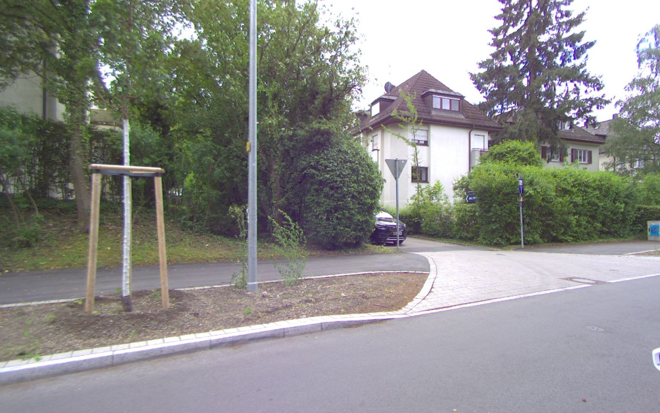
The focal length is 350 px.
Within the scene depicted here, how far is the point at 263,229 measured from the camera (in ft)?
45.2

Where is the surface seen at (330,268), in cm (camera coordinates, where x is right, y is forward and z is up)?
(1, 818, -139)

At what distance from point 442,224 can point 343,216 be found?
364 inches

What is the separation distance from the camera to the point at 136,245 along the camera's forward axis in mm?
8827

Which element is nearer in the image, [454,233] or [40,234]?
[40,234]

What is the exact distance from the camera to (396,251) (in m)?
11.4

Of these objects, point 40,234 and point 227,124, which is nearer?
point 40,234

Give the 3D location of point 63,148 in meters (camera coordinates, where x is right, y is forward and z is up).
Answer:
(-8.28, 10.92, 1.71)

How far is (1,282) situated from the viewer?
5.97 m

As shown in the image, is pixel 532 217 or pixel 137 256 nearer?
pixel 137 256

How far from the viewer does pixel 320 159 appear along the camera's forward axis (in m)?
10.6

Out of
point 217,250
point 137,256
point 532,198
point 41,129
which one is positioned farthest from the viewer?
point 532,198

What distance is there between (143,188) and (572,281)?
12810mm

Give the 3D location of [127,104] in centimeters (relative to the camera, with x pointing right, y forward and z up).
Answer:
(-271, 472, 131)

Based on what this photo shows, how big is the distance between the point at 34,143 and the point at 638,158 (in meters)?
43.7

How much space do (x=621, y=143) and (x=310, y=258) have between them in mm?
35795

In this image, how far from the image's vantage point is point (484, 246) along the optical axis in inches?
598

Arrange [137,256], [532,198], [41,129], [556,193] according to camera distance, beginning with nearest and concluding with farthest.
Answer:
[137,256], [41,129], [532,198], [556,193]

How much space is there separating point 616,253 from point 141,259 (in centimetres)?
1568

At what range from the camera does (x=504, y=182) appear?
15.8 metres

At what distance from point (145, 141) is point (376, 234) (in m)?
8.88

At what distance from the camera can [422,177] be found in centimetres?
2721

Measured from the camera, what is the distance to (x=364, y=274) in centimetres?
779
